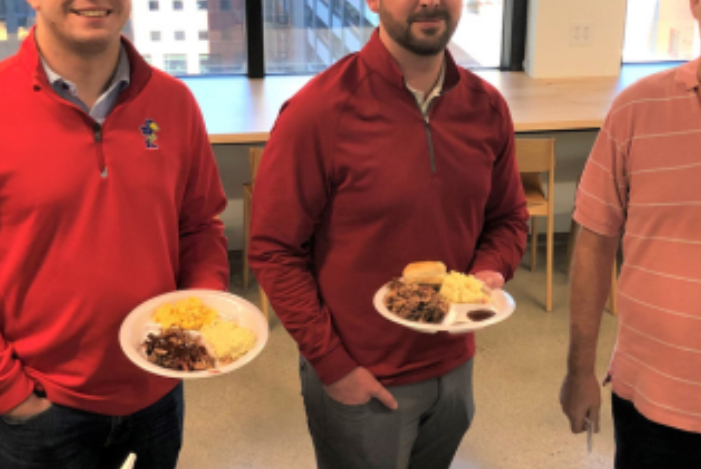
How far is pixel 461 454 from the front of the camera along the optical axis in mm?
3262

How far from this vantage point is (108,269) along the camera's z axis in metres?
1.81

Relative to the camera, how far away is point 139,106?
1.84 meters

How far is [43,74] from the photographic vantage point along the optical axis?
1768 millimetres

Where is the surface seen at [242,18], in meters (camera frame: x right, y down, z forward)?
(-0.56, -1.13, 5.06)

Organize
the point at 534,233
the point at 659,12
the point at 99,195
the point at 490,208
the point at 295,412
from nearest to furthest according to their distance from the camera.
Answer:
the point at 99,195 < the point at 490,208 < the point at 295,412 < the point at 534,233 < the point at 659,12

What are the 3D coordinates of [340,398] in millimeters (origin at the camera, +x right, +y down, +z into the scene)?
(-19, 334, 1958)

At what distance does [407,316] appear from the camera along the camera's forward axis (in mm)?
1794

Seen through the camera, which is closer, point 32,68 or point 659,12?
point 32,68

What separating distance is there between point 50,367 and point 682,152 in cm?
126

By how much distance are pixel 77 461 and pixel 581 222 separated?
1101 millimetres

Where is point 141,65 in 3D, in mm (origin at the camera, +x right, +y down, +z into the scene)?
(-404, -329, 1901)

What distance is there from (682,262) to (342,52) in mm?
3674

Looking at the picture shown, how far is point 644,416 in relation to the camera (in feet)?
6.21

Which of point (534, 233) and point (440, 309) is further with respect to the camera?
point (534, 233)

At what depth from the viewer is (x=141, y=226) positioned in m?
1.82

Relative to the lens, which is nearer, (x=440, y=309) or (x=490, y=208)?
(x=440, y=309)

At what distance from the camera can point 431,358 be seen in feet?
6.55

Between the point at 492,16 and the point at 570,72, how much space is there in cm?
55

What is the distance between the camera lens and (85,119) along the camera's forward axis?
1.78 m

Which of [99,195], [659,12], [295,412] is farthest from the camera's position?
[659,12]

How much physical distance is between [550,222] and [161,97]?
8.81 ft

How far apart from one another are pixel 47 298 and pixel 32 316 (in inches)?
1.9
